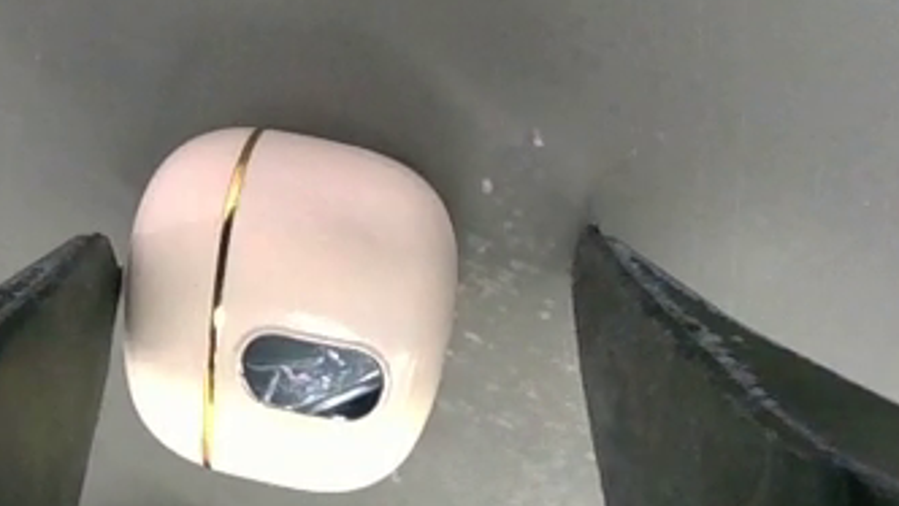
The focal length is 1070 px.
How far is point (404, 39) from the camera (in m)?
0.143
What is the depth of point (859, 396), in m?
0.091
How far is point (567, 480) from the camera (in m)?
0.170
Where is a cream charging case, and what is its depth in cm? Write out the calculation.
Pixel: (291, 285)
Edge pixels: (129, 280), (448, 340)
Span in pixels = sqrt((448 - 129)^2 + (340 - 280)^2) = 325 px
Physical span ≈ 4.3 cm
Depth = focal length * physical span / span in pixels = 1070 * 4.3 / 325 = 14.2 cm
